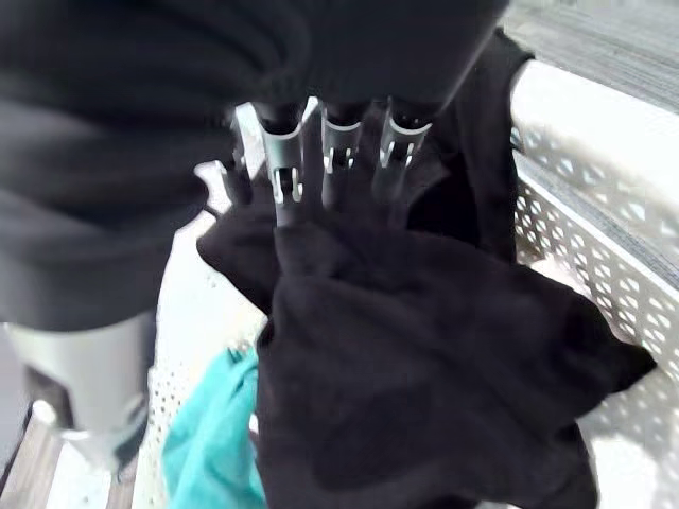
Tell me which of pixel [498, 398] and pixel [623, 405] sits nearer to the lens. pixel [498, 398]
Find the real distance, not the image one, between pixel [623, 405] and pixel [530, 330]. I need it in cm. 8.3
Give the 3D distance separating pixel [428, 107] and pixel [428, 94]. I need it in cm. 1.2
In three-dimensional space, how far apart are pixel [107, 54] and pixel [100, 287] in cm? 4.6
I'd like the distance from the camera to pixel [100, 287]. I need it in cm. 7.1
